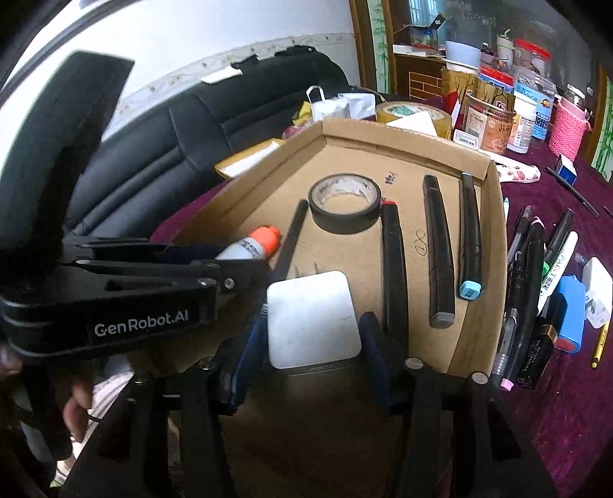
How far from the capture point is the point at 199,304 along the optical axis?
0.230ft

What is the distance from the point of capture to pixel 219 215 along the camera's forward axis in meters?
0.19

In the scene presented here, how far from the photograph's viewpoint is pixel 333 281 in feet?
0.40

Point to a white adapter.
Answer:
(595, 290)

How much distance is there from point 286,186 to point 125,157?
90.9cm

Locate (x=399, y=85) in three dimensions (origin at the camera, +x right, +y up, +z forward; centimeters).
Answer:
(55.9, 106.4, 108.1)

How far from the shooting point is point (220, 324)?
147 millimetres

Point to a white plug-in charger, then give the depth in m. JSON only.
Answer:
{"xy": [312, 318], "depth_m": 0.111}

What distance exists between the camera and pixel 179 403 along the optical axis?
0.198ft

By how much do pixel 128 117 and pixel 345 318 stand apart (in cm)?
127.7

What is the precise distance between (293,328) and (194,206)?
22.3cm

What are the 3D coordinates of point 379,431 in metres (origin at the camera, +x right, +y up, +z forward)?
(0.036, -0.089, 0.094)

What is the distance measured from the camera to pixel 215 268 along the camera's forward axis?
9.8 cm

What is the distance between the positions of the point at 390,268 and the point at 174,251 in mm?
136

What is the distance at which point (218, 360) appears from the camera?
0.08 metres

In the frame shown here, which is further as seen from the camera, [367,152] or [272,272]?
[367,152]

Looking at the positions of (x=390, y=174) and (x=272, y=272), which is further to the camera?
(x=390, y=174)

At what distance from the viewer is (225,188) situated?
0.19 meters

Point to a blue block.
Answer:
(571,310)

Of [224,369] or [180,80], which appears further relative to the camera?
[180,80]
